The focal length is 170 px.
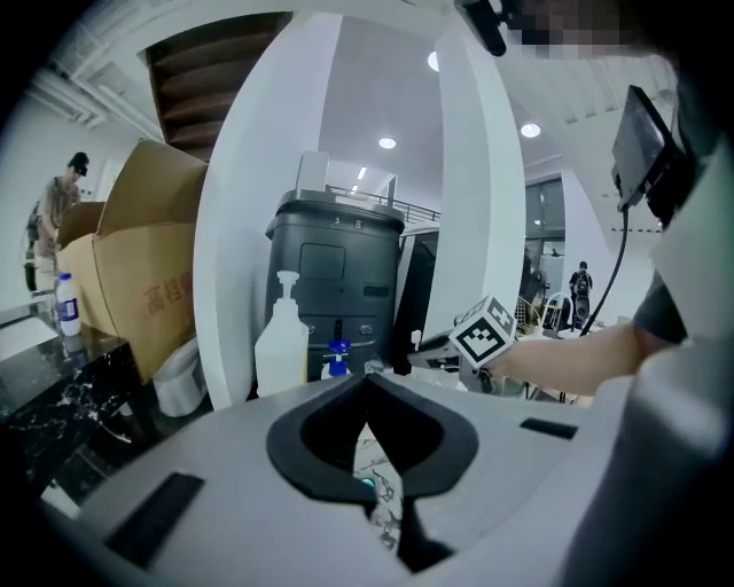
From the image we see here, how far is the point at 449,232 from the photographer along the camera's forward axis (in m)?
0.58

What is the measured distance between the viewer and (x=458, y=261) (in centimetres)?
52.5

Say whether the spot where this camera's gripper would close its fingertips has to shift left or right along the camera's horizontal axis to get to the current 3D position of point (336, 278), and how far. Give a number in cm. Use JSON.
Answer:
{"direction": "left", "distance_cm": 11.8}

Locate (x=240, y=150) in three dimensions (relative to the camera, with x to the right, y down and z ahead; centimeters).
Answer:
(-41.9, -46.5, 39.8)

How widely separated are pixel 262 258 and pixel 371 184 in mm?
5773

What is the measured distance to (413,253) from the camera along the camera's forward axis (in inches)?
37.81

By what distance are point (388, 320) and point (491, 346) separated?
546 millimetres

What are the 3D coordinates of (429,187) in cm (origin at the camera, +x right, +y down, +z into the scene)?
(242.7, -401.3, 589.4)

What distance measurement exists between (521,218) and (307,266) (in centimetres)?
74.7

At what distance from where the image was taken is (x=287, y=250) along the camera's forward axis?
22.10 inches

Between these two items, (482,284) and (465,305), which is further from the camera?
(465,305)

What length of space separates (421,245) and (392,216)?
0.35m

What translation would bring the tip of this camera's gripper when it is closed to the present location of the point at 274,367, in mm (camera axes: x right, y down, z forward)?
(-135, 52, 100)

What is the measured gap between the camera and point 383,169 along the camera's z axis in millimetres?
5303

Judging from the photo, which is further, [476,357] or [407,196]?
[407,196]

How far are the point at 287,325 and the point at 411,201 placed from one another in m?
7.83

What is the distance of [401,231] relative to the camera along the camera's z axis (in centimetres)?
71.3

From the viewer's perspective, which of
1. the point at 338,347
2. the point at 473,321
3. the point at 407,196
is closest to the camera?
the point at 473,321

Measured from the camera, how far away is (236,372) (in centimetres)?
59.5

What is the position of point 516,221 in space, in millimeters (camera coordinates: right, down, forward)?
(478, -220, 427)

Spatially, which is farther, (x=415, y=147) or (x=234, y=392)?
(x=415, y=147)

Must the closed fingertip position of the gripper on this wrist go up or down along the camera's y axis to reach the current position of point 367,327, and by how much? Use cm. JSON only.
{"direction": "down", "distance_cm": 9.7}

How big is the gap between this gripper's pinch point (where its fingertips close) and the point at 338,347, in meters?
0.18

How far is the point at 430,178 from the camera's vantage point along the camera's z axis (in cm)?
541.6

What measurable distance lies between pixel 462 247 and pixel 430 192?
7113 mm

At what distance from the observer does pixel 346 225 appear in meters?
0.60

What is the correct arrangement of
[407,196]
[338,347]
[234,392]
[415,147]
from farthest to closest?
[407,196] → [415,147] → [234,392] → [338,347]
